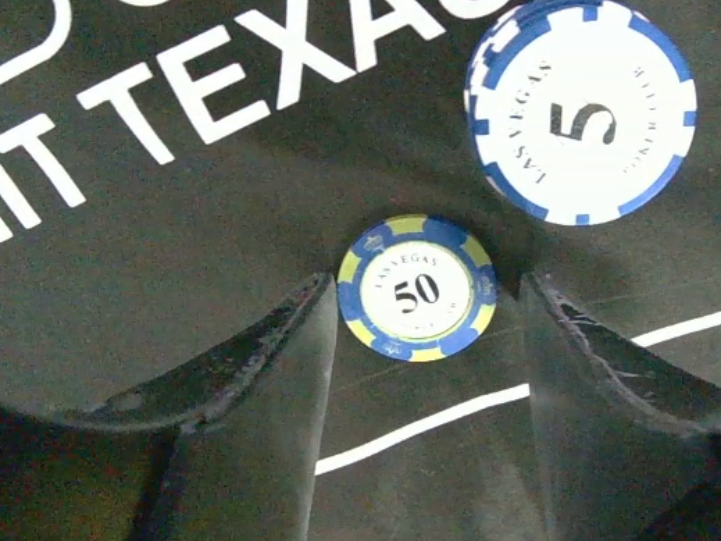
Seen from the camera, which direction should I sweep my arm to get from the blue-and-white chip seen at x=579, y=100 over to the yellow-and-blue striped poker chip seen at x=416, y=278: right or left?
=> left
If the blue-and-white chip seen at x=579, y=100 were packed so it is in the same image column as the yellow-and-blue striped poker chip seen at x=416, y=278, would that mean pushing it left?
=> yes
